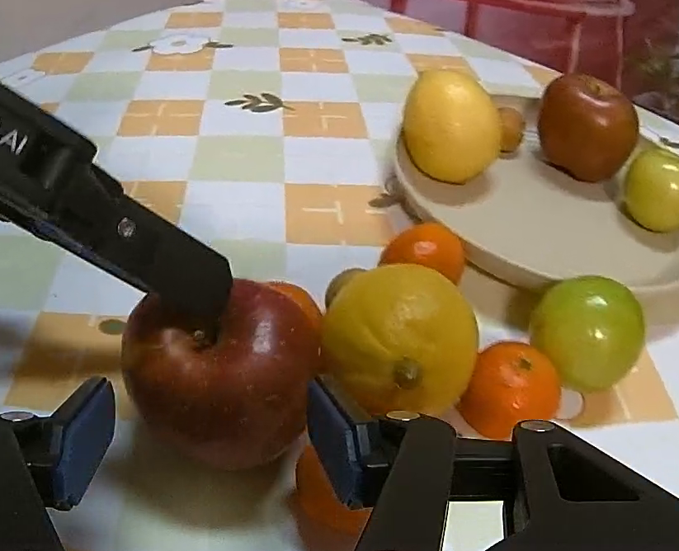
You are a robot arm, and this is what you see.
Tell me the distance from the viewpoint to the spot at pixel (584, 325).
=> around 0.214 meters
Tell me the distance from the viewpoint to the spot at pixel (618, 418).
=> around 0.230 meters
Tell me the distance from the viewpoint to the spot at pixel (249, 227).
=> around 0.310 meters
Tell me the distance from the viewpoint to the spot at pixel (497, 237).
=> around 0.310 meters
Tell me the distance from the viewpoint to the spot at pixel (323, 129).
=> around 0.394 meters
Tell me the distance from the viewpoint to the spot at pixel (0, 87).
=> around 0.109 meters
